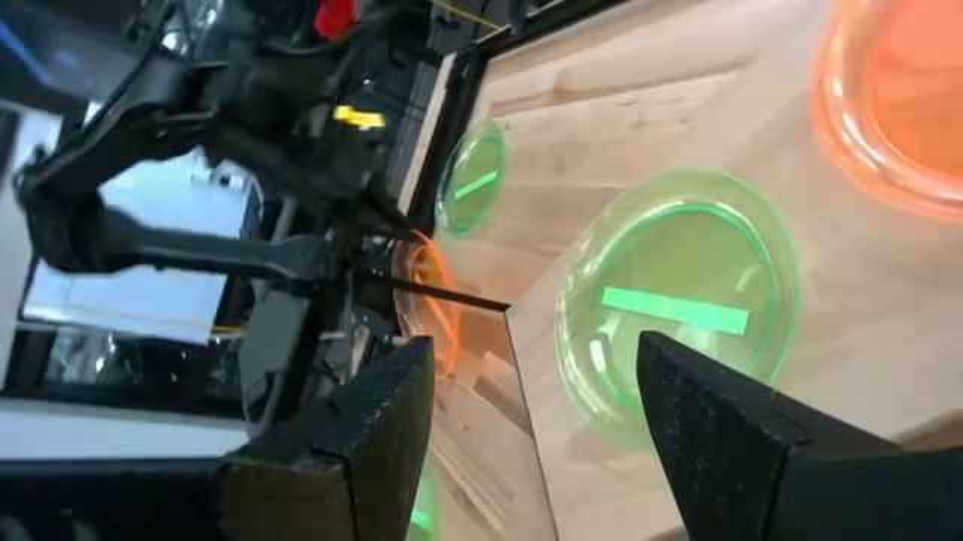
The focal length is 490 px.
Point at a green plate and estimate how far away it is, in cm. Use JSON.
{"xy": [683, 271], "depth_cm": 28.0}
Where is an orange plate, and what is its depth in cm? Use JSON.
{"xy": [888, 74], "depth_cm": 21.2}
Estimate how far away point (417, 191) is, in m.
0.750
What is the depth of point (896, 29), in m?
0.212
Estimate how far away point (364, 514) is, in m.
0.065
